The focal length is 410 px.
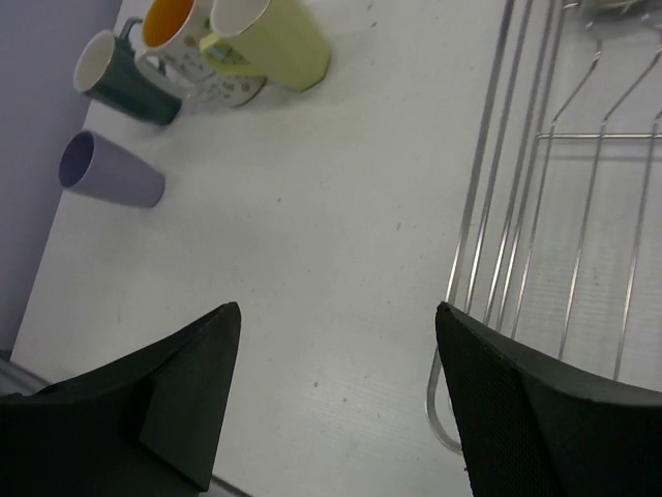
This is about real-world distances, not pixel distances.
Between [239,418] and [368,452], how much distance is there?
142mm

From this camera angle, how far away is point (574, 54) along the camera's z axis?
0.319 m

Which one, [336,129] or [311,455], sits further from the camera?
[336,129]

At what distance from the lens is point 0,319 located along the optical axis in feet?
2.241

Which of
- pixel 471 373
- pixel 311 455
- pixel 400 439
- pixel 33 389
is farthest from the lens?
pixel 33 389

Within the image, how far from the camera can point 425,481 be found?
0.993 ft

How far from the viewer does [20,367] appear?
0.641 metres

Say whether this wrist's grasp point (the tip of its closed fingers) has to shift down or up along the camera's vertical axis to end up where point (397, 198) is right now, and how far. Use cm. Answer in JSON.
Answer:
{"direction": "up", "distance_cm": 6.9}

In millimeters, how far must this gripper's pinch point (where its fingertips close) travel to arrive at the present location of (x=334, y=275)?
234

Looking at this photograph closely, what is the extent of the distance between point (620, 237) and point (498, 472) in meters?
0.250

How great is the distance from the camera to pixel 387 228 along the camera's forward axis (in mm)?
367

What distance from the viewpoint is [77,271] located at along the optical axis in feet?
2.033

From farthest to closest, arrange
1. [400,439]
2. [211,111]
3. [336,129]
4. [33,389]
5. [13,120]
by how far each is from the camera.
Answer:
[13,120]
[33,389]
[211,111]
[336,129]
[400,439]

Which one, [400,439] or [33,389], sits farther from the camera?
[33,389]

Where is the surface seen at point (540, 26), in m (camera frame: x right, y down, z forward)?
(0.169, -0.192, 0.338)

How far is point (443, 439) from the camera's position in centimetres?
30.3

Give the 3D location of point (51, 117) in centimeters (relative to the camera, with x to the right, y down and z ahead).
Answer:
(-51.2, -24.4, 71.5)

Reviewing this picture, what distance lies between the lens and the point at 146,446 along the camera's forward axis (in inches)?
3.03

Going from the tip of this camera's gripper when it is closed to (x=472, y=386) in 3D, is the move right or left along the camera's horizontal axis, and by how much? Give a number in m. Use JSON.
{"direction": "right", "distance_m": 0.037}

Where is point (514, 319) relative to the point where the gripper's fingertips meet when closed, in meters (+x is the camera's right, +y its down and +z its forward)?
(0.130, 0.029, 0.148)

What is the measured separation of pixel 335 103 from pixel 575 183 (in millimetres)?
249

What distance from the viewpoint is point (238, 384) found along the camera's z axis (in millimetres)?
412

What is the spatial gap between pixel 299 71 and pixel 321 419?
1.125 feet

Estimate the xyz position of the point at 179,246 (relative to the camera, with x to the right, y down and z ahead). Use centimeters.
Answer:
(-20.0, -1.0, 50.7)

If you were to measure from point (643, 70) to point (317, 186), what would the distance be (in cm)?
28.2

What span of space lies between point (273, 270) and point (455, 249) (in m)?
0.187

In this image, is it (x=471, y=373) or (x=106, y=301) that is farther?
(x=106, y=301)
